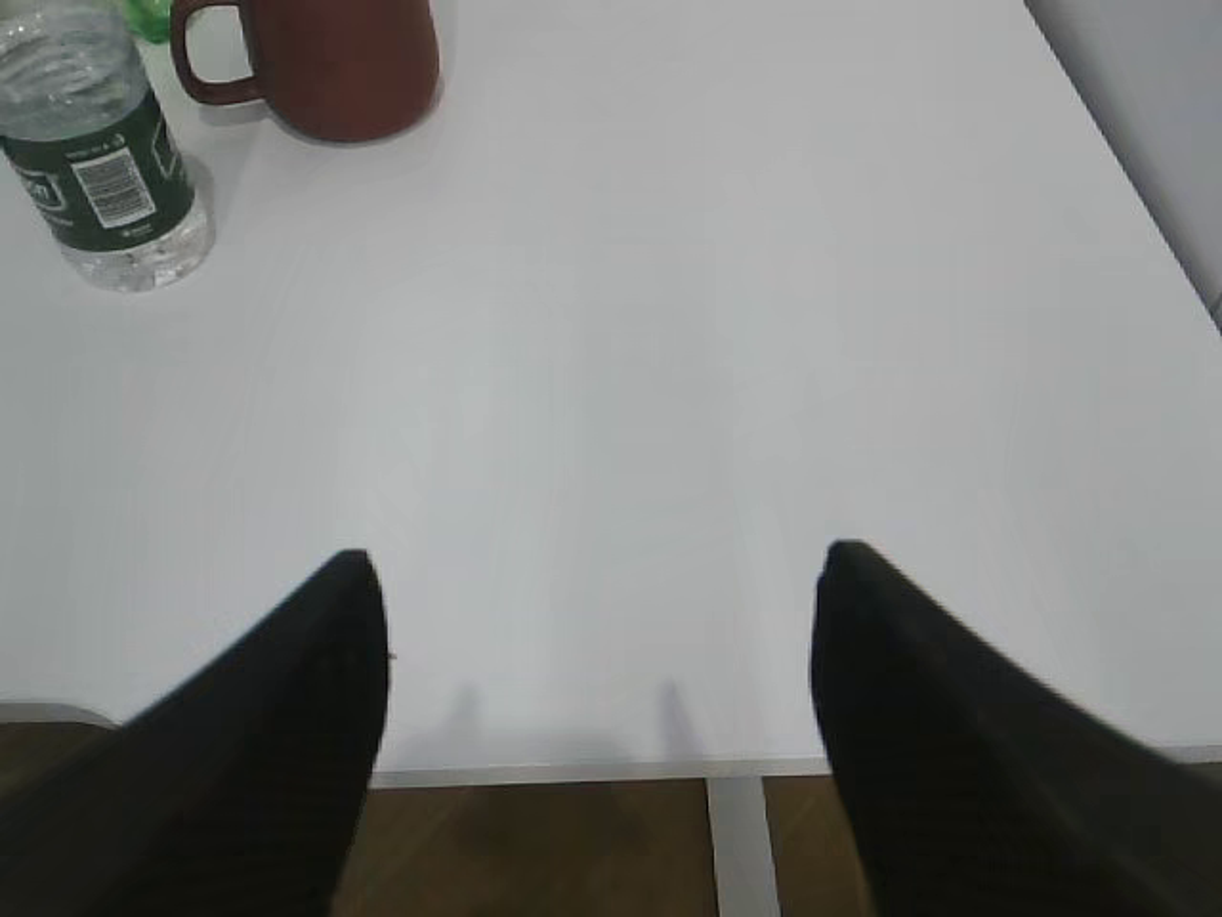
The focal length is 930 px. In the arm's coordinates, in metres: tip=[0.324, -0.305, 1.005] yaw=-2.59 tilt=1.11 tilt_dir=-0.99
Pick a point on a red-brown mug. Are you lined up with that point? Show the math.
Red-brown mug: at (346, 67)
Where the gripper would land if lowered straight down: (634, 901)
Error right in the image ≈ -0.105 m
Error up in the image ≈ 0.301 m
Image right, in the arm's axes = (cos(yaw), sin(yaw)) = (cos(-2.59), sin(-2.59)) = (-0.852, -0.524)
Image up, in the arm's axes = (-sin(yaw), cos(yaw)) = (0.524, -0.852)
Move = error right × image right + error up × image up = -0.105 × (-0.852, -0.524) + 0.301 × (0.524, -0.852) = (0.247, -0.201) m
Goal = tip + move = (0.324, -0.305) + (0.247, -0.201) = (0.571, -0.506) m
Length of the move = √(0.247² + (-0.201)²) = 0.318 m
Lined up (within 0.02 m)? 0.318 ≥ 0.02, so no
